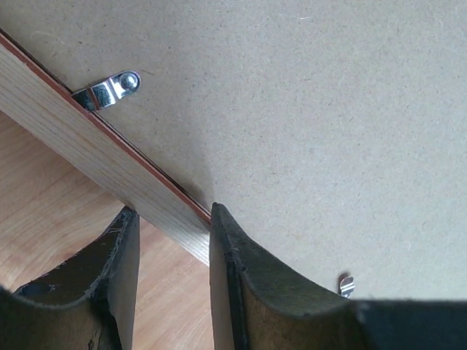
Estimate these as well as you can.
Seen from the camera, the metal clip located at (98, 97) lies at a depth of 12.7 centimetres.
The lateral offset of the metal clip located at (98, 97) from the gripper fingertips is 2.5 centimetres left.
